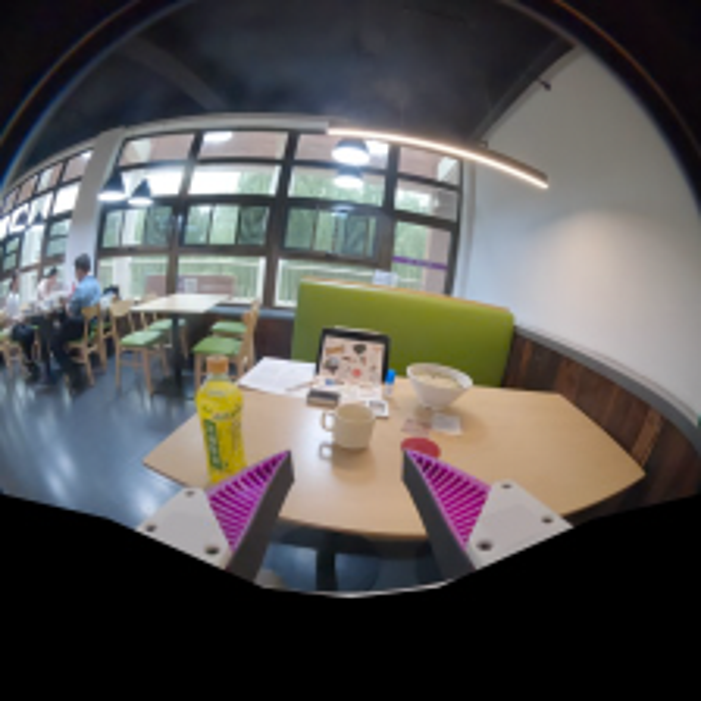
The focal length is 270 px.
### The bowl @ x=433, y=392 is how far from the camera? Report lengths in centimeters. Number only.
71.4

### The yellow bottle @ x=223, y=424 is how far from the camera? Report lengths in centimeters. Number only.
33.8

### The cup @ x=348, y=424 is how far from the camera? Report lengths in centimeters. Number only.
51.7

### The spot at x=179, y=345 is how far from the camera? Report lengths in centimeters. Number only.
210.4

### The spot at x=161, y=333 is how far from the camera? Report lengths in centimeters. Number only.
204.2

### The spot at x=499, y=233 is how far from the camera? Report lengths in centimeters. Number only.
224.3

